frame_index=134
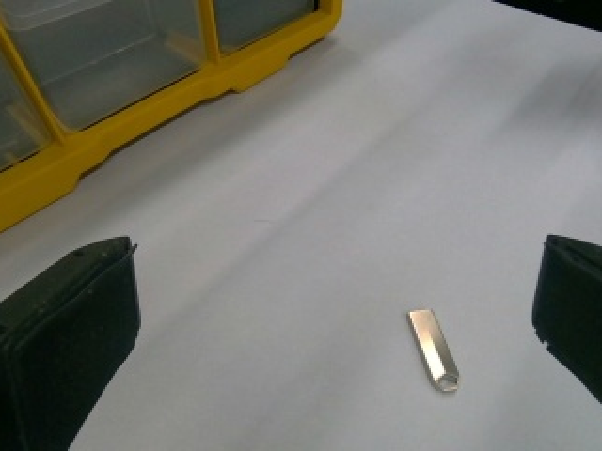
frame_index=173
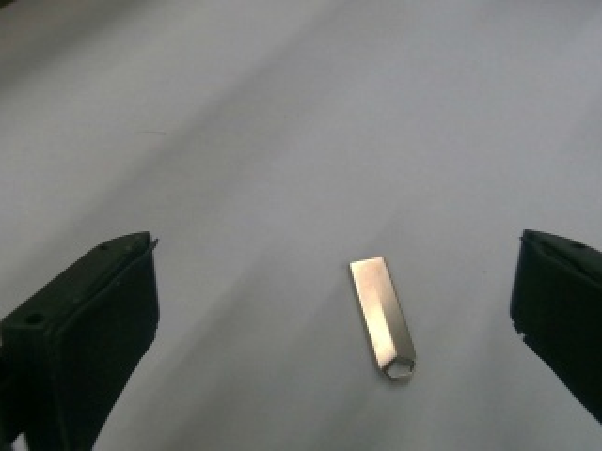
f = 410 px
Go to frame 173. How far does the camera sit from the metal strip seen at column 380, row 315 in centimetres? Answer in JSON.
{"answer_cm": 13.0}
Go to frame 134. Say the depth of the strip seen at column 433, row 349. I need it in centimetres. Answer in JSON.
{"answer_cm": 18.7}
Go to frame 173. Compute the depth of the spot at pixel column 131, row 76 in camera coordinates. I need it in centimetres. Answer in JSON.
{"answer_cm": 17.5}
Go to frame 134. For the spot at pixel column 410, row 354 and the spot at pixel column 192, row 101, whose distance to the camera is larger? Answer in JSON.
{"answer": "spot at pixel column 192, row 101"}
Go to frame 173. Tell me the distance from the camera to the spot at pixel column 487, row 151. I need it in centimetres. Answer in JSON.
{"answer_cm": 16.3}
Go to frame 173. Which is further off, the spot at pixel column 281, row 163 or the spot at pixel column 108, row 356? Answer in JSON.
{"answer": "spot at pixel column 281, row 163"}
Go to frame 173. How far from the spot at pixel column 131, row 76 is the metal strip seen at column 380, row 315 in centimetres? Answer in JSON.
{"answer_cm": 14.3}
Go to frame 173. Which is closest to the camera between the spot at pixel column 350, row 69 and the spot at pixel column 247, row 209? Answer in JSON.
{"answer": "spot at pixel column 247, row 209"}
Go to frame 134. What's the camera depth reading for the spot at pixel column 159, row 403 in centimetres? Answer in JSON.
{"answer_cm": 17.0}
